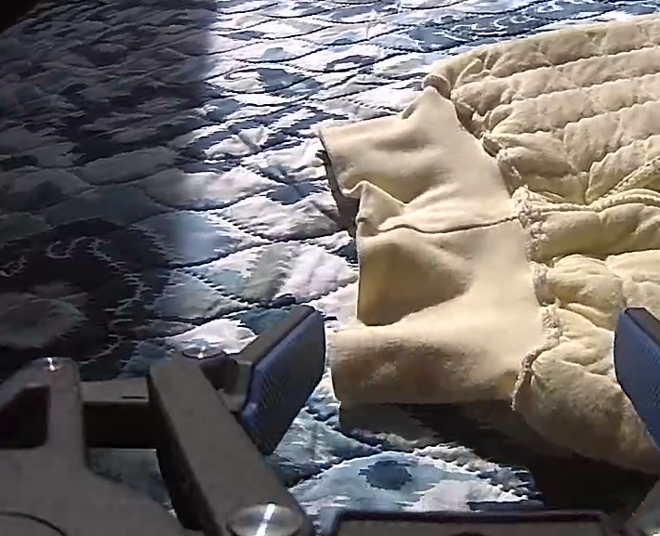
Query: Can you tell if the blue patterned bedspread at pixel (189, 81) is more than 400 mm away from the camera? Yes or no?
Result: yes
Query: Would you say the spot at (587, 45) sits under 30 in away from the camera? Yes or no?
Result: yes
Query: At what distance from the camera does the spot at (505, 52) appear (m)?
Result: 0.400
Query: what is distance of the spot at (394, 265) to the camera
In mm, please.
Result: 286
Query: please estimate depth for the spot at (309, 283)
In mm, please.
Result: 315
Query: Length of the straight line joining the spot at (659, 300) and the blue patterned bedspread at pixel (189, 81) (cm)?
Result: 38.1
